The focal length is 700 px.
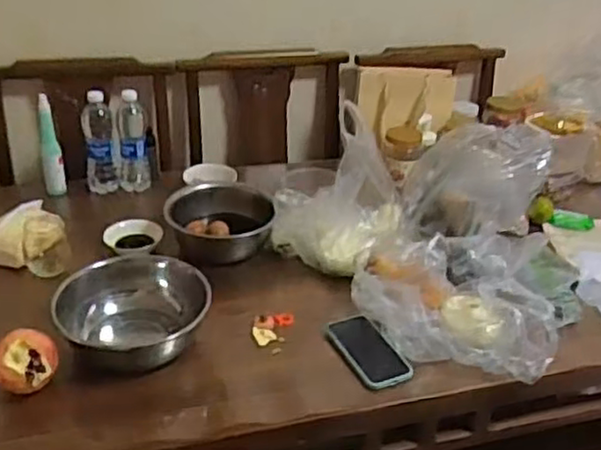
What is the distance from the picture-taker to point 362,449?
1059mm

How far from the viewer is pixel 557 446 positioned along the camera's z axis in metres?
1.10

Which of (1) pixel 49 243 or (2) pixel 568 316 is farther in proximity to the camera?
(1) pixel 49 243

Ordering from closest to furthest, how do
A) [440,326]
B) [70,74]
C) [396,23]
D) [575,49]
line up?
[440,326] → [70,74] → [575,49] → [396,23]

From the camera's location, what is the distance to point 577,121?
1478mm

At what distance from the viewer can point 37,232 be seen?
1.28 meters

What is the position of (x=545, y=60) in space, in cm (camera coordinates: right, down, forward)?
(62.0, -41.8, 175.1)

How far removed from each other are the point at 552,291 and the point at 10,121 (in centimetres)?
117.6

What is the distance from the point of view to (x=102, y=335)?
1135 millimetres

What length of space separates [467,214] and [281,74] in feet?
2.13

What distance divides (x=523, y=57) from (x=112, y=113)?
104.5 centimetres

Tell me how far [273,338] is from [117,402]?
0.26 m

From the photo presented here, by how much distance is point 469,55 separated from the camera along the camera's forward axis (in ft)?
5.64

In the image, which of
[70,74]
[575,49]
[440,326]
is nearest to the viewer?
[440,326]

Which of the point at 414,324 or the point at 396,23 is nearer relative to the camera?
the point at 414,324

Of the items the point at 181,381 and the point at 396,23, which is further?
the point at 396,23

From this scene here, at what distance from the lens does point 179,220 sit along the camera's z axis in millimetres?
1381

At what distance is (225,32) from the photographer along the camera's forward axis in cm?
179.1

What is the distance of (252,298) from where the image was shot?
4.116 ft

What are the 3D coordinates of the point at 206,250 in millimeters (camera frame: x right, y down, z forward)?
(-178, 47, 1321)

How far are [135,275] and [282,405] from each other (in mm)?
322

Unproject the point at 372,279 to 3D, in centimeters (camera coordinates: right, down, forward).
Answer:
(11.6, 8.8, 111.6)

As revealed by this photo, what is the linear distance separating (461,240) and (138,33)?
0.99 meters
